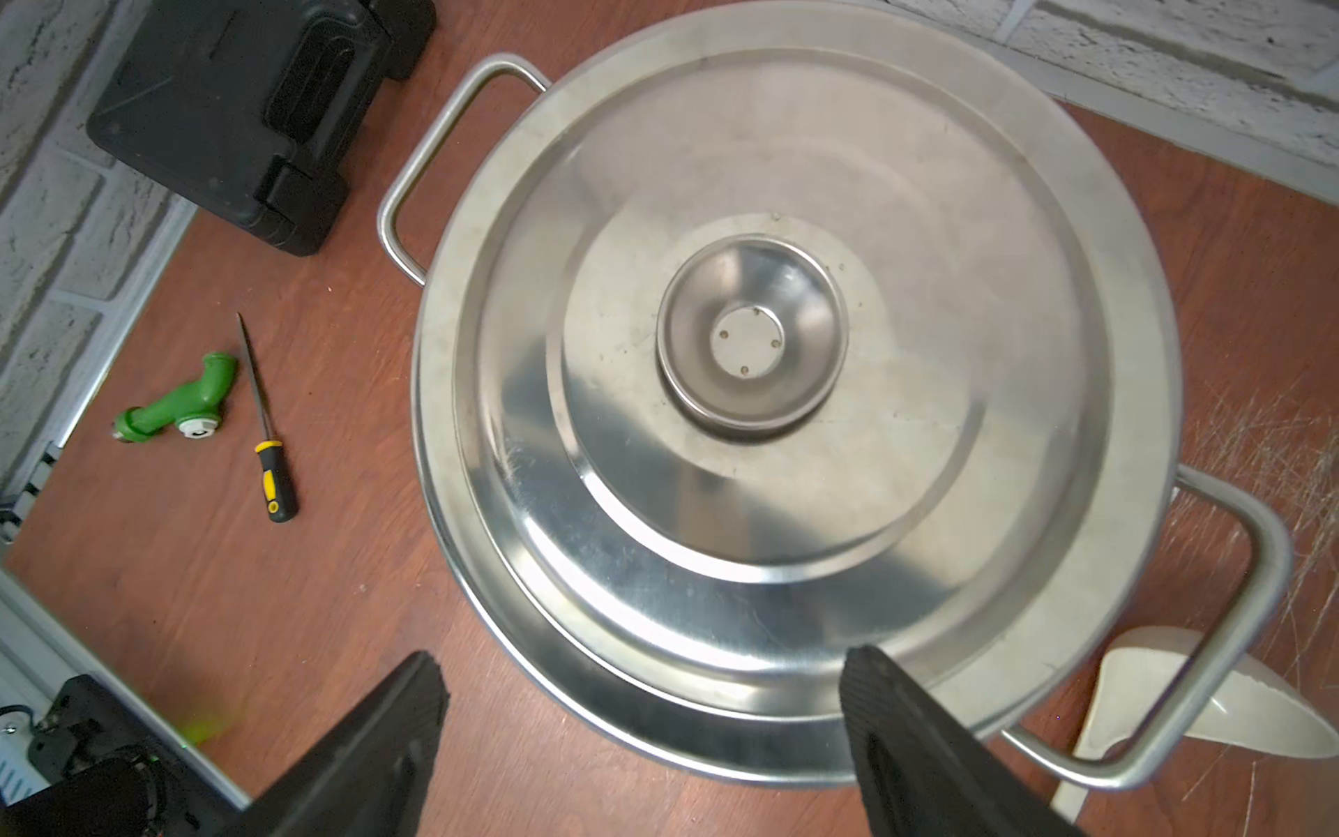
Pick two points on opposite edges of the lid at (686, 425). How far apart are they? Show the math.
Physical size ≈ 25.0 cm
Edge pixels: (432, 512), (1158, 264)
Apparent size = √((1158 − 432)² + (512 − 264)²) = 767 px
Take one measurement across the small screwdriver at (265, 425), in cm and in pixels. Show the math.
Physical size ≈ 16.1 cm
Edge pixels: (243, 321), (285, 521)
Apparent size = √((285 − 243)² + (521 − 321)²) = 204 px
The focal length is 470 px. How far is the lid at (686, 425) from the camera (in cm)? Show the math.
Distance = focal length × physical size ÷ apparent size = 470 × 25.0 ÷ 767 = 15.3 cm
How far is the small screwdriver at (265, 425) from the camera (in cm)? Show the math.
Distance = focal length × physical size ÷ apparent size = 470 × 16.1 ÷ 204 = 37.1 cm
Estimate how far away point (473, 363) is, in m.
0.177
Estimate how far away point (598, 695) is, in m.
0.155
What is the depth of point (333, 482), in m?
0.361
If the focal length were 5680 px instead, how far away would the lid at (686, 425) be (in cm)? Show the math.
Distance = focal length × physical size ÷ apparent size = 5680 × 25.0 ÷ 767 = 185.1 cm
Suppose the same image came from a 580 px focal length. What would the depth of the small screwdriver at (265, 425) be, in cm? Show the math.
Distance = focal length × physical size ÷ apparent size = 580 × 16.1 ÷ 204 = 45.8 cm
